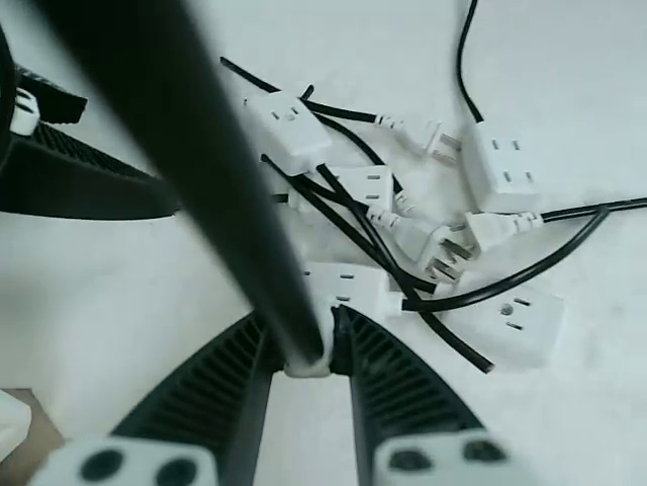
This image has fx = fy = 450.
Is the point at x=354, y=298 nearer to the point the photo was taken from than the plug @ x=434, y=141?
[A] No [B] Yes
B
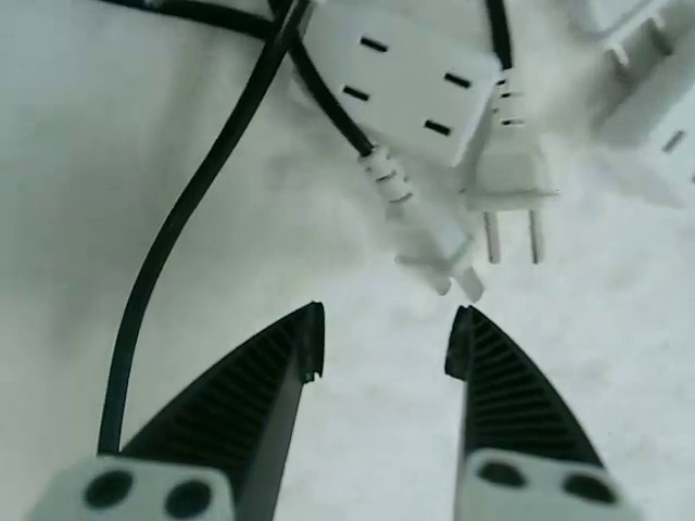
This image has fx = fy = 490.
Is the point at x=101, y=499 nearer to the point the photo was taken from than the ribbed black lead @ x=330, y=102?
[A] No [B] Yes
B
